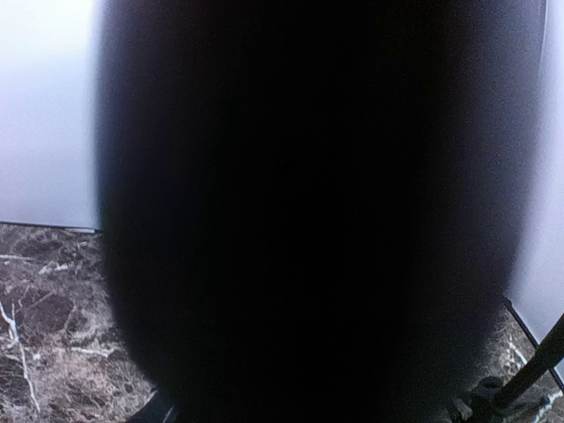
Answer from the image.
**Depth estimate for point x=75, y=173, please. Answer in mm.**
Somewhere near 389 millimetres.

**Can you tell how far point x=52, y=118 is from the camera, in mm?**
The camera is 346 millimetres from point x=52, y=118.

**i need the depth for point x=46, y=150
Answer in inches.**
That's 14 inches.

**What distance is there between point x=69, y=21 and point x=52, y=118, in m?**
About 0.14 metres apart.

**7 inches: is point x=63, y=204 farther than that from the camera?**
yes

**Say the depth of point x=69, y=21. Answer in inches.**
Close to 11 inches.

